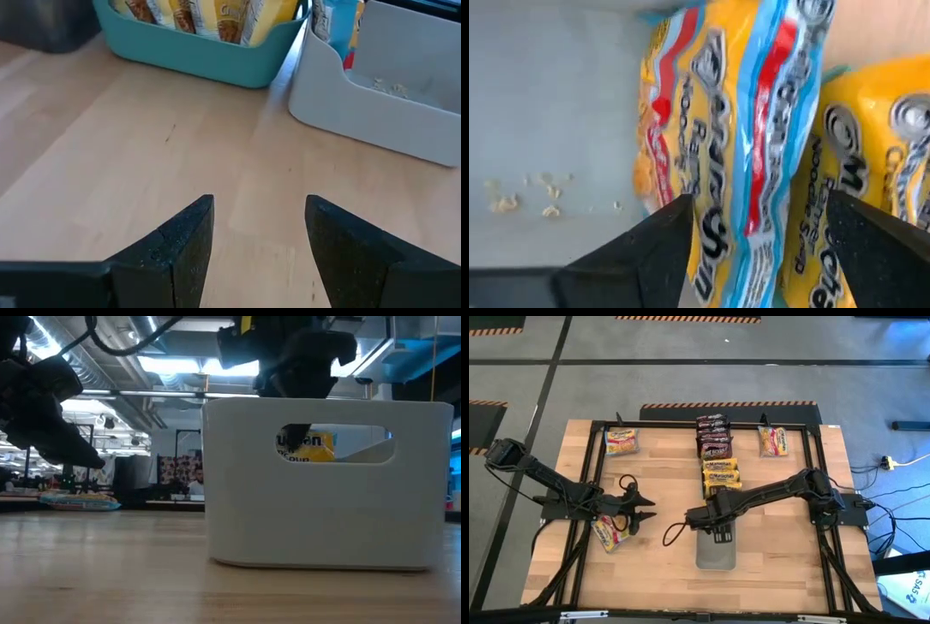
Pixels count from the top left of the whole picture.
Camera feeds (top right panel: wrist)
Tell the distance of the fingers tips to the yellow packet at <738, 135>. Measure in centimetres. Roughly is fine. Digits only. 4
